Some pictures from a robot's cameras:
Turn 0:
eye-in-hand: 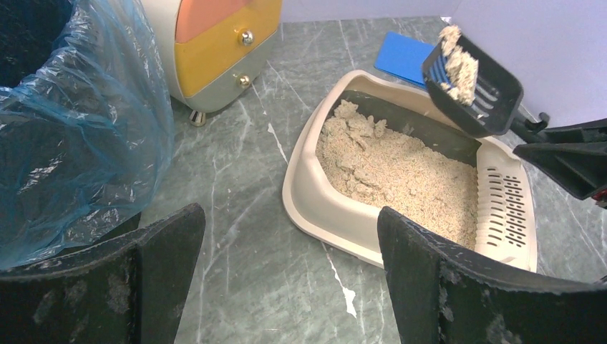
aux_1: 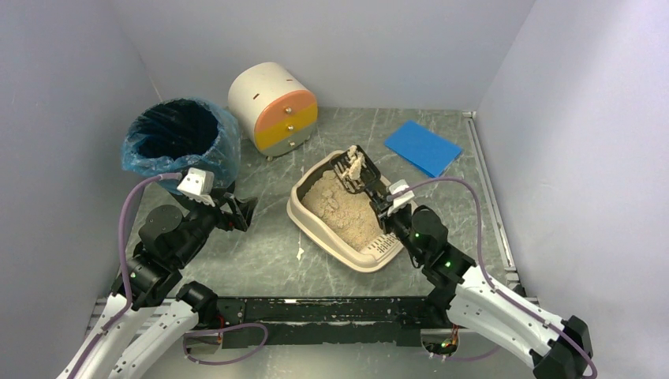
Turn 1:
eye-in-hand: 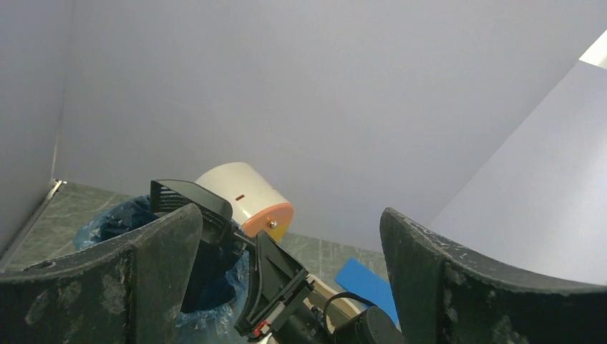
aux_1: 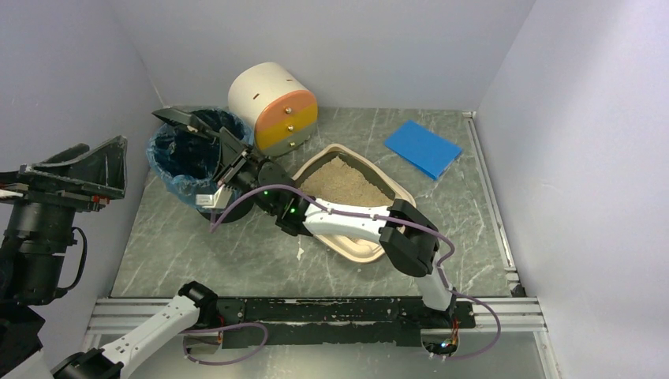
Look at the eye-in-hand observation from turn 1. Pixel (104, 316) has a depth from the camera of 76 mm.
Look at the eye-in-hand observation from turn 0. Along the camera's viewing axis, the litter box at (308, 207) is 392 mm out.
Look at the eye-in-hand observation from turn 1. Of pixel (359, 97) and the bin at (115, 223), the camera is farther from pixel (359, 97).
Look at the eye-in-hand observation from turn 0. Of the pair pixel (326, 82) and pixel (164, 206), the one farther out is pixel (326, 82).
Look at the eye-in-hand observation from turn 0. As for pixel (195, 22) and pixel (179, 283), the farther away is pixel (195, 22).
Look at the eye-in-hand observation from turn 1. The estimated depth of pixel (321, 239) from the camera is 1111 mm.
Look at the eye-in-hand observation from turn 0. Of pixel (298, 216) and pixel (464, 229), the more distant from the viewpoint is pixel (464, 229).
